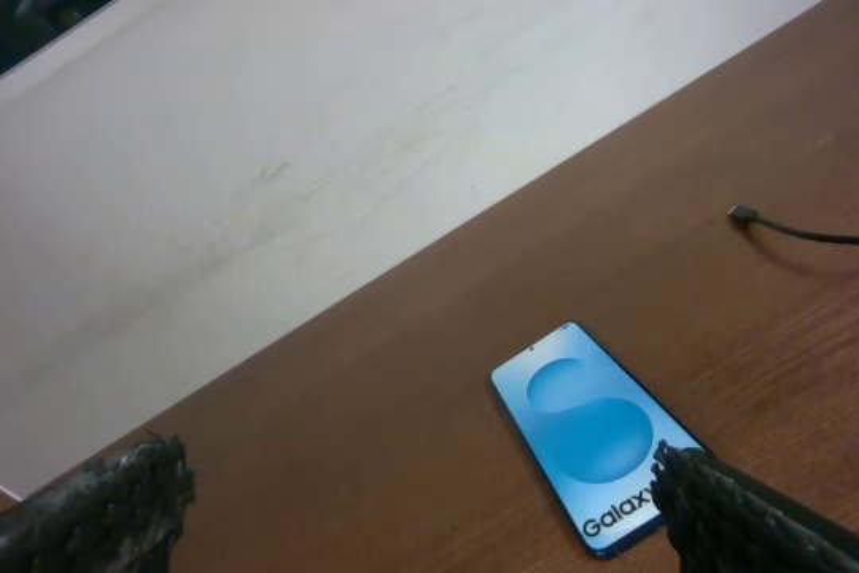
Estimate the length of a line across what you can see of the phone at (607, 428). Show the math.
Actual size ≈ 7.4 cm
Edge pixels: (542, 469), (656, 399)
Size in the image = sqrt((656 - 542)^2 + (469 - 399)^2) = 134 px
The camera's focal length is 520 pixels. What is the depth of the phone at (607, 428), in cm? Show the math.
Distance from the camera = focal length * actual size / size in the image = 520 * 7.4 / 134 = 28.7 cm
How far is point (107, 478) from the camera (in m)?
0.075
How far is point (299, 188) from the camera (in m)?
0.587
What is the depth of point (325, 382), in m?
0.509
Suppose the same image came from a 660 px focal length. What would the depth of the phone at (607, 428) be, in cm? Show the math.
Distance from the camera = focal length * actual size / size in the image = 660 * 7.4 / 134 = 36.4 cm
